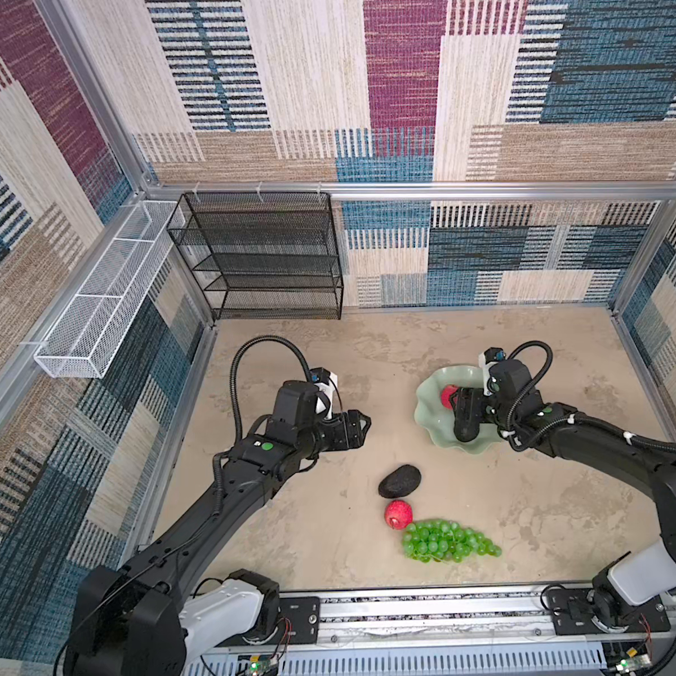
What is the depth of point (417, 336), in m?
1.18
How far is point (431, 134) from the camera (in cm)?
88.7
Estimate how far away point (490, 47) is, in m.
0.76
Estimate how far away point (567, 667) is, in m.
0.71
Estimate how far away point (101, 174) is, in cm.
84.0
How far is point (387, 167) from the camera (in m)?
0.95
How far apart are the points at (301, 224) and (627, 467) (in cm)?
86.9
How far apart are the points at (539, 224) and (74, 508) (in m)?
1.15
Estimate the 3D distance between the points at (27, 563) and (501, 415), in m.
0.79
